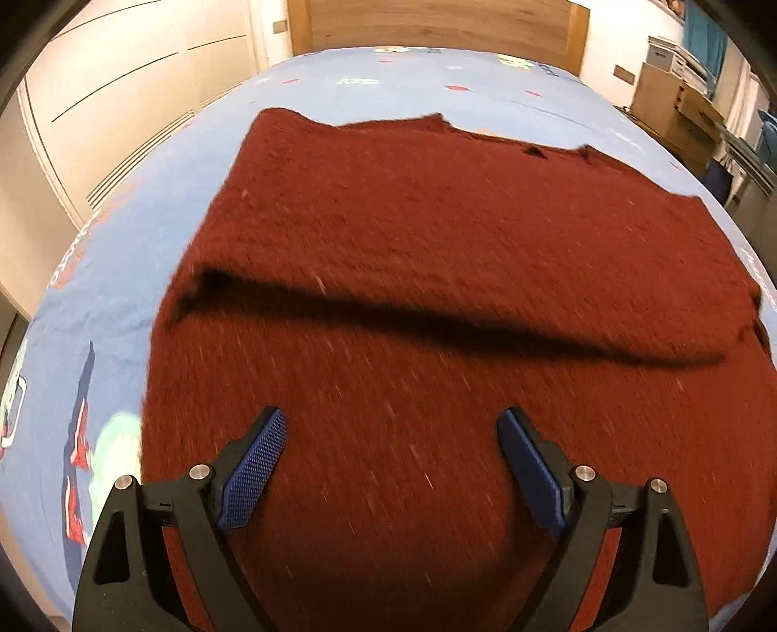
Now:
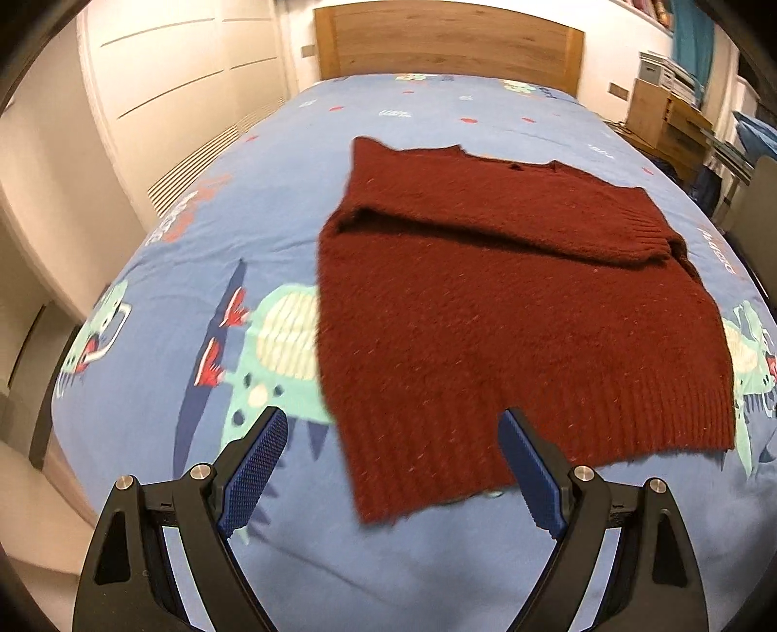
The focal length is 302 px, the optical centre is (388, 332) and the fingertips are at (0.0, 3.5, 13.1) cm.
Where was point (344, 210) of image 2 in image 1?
[184, 270]
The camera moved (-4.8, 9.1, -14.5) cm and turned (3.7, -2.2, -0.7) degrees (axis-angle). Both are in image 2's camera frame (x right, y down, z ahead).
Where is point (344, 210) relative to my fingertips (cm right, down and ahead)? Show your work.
Match in image 1: (184, 270)
Lens distortion: too large to triangulate
Estimated depth ≈ 26.2 cm
Right of the camera ≈ -4.1 cm
Down from the camera ≈ -11.3 cm
Offset = (right, down, depth) − fingertips = (-4.1, -11.3, 26.2) − (0.0, 3.5, 13.1) = (-4.1, -14.8, 13.1) cm
If I closed now, would that point be between the fingertips? no
